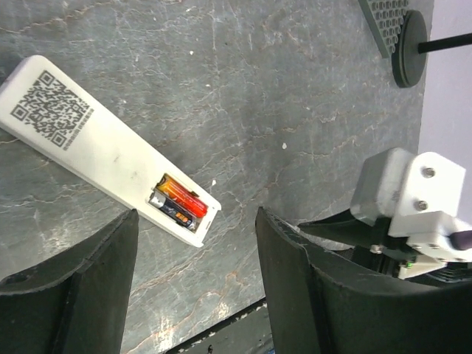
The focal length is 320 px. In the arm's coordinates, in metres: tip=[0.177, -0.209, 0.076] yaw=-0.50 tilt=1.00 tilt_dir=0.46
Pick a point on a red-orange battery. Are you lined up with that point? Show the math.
Red-orange battery: pixel (169, 187)
Where the gripper would land if lowered straight down: (143, 204)
Gap right in the picture: about 0.020 m
Gap up in the picture: about 0.007 m
Picture right, in the arm's axes = (cos(yaw), sin(yaw)) = (cos(-0.50), sin(-0.50)) = (0.878, -0.479)
Picture up, in the arm's axes = (-sin(yaw), cos(yaw)) = (0.479, 0.878)
Move = gap right * picture right + gap up * picture up = 0.020 * (0.878, -0.479) + 0.007 * (0.479, 0.878) = (0.021, -0.003) m
Goal = tip + move = (0.177, -0.209) + (0.021, -0.003) = (0.198, -0.212) m
Distance to move = sqrt(0.021^2 + (-0.003)^2) = 0.021 m
Lined up (within 0.02 m)? 0.021 >= 0.02, so no
